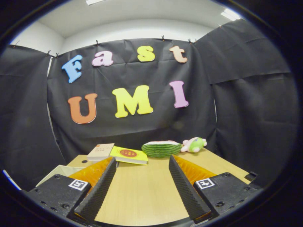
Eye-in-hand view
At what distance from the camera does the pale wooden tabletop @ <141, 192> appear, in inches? approx. 15.0 in
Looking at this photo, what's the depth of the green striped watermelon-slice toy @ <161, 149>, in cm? approx. 71.8 cm
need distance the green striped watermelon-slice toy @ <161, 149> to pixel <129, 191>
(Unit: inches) approx. 15.8 in
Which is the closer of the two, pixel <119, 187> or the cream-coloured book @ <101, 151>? pixel <119, 187>
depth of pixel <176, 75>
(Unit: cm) approx. 110.4 cm
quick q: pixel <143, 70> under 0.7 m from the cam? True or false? false
